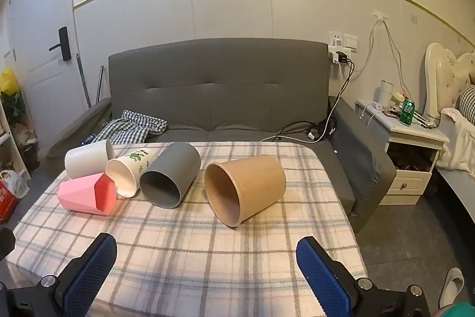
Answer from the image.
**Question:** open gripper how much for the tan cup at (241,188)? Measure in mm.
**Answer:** 73

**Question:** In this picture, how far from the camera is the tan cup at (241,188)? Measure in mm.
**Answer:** 247

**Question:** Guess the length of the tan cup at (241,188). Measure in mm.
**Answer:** 116

